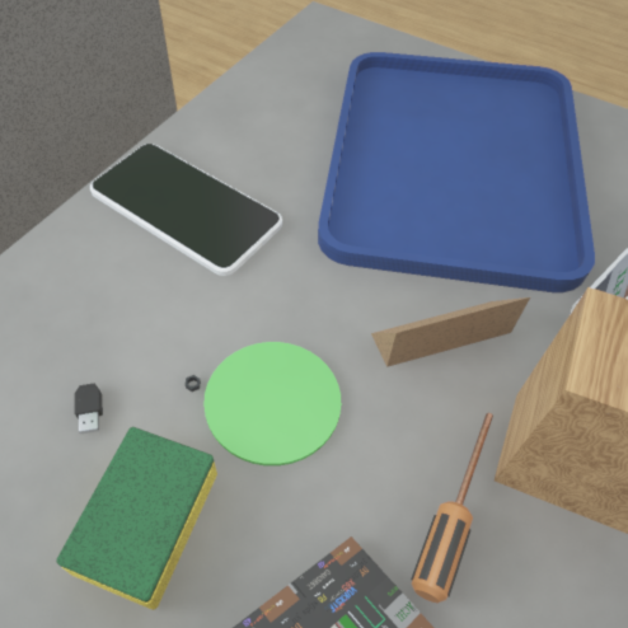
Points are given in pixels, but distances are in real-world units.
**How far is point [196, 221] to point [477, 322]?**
23 centimetres

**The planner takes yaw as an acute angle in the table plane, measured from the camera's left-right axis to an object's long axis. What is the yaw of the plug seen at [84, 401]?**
77°

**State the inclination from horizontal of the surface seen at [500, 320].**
90°

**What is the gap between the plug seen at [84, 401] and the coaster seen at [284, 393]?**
7 centimetres

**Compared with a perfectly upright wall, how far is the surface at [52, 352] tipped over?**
90°

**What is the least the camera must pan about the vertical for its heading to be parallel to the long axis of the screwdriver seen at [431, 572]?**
22°

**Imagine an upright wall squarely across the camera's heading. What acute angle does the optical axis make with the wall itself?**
36°

